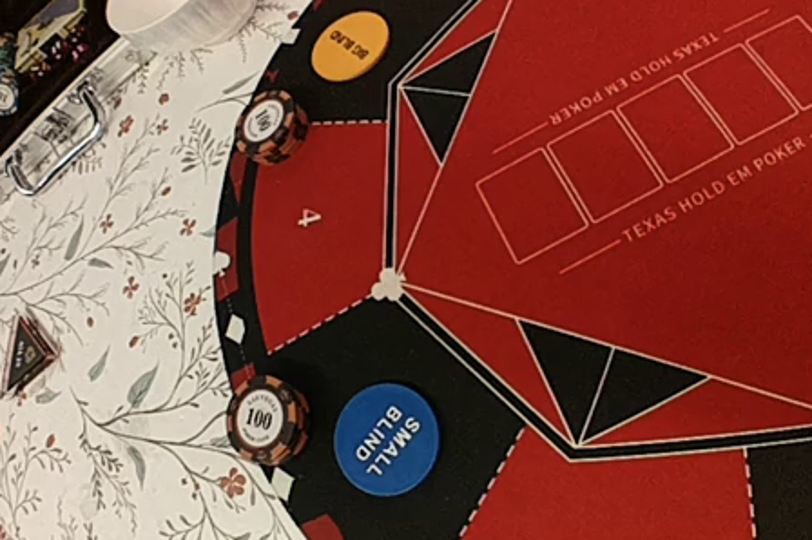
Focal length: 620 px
Operator: Which half of the photo should I crop off to remove the poker chip at (x=274, y=125), right or left?
Robot: Left.
Operator: Compared with the white bowl at (x=191, y=9), is the poker chip at (x=274, y=125) the object that calls for a narrower grip from the robot hand?
Robot: Yes.
Operator: If the white bowl at (x=191, y=9) were pushed a little toward the right edge of the frame, would it get farther from the centre?
Robot: No.
Operator: Would the white bowl at (x=191, y=9) be left of centre in a horizontally flipped copy of this image?
Robot: No.
Operator: Panning which way, left or right, would bring the poker chip at (x=274, y=125) through the centre of the view before it exits?
Robot: Left.
Operator: Looking from the bottom of the picture upward, is the blue disc seen later than the poker chip at (x=274, y=125)?
Robot: No.
